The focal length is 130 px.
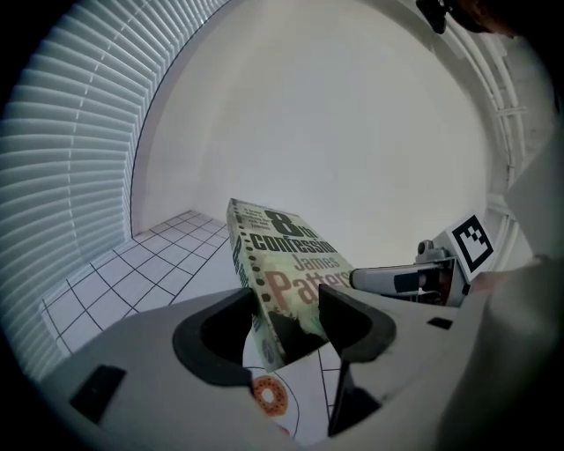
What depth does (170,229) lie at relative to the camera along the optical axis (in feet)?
1.158

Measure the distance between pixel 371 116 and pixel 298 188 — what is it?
47.0 centimetres

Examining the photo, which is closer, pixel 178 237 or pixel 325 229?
pixel 178 237

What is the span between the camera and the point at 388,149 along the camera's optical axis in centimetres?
46.3

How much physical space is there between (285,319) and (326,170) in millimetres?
533

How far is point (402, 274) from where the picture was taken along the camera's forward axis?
102 mm

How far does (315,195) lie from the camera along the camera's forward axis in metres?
0.528

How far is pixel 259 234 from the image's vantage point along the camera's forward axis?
0.418 feet

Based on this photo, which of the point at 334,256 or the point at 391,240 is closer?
the point at 334,256

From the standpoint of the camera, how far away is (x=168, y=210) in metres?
0.378

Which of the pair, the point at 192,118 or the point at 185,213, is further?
the point at 185,213

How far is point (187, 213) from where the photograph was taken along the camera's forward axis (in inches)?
18.92

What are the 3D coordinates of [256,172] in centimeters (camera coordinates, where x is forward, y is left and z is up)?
(49.3, 10.3, 20.4)

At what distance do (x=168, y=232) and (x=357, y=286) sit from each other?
1.611 feet

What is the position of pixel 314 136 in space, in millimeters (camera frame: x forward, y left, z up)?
(454, -119, 343)

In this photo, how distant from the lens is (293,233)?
151mm

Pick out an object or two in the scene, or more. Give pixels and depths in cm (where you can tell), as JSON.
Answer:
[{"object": "green book", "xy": [280, 280], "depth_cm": 10.1}, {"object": "round orange sticker", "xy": [270, 395]}]

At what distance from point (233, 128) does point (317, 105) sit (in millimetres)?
344
